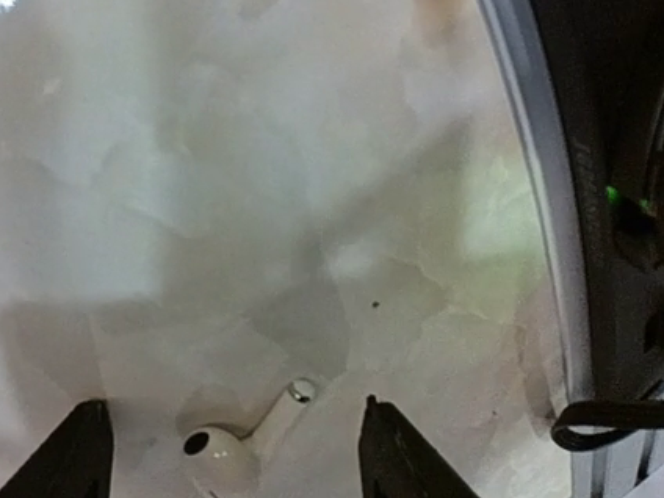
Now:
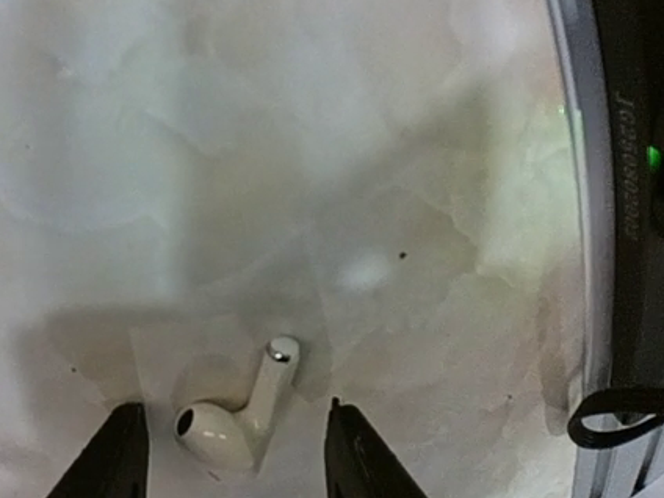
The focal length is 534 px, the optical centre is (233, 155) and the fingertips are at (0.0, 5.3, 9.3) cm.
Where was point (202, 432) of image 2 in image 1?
[212, 453]
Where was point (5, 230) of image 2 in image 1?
[14, 310]
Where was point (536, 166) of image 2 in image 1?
[499, 212]
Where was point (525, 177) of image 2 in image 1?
[488, 223]
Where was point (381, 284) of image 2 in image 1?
[357, 330]
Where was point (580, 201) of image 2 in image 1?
[545, 237]
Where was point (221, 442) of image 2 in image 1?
[227, 464]
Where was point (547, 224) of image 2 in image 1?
[514, 261]
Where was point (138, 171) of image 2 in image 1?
[126, 254]
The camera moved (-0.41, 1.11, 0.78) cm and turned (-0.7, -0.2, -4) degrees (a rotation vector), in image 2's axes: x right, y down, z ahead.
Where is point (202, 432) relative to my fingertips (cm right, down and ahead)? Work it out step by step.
Match in image 1: (212, 453)
Lens distortion: too large to triangulate
Estimated depth ~ 8.9 cm
Right of the camera ~ -0.6 cm
Down from the camera ~ 5.1 cm
Offset = (right, down, depth) - fingertips = (-0.6, 5.1, 8.9) - (0.0, 5.3, 9.3) = (-0.6, -0.2, -0.4) cm
Between the fingers? yes
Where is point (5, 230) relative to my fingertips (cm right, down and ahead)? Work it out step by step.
Match in image 1: (14, 310)
Lens distortion: too large to triangulate
Estimated depth ~ 7.5 cm
Right of the camera ~ -3.4 cm
Down from the camera ~ 1.1 cm
Offset = (right, down, depth) - fingertips = (-3.4, 1.1, 7.5) - (0.0, 5.3, 9.3) = (-3.4, -4.2, -1.8) cm
Between the fingers? no
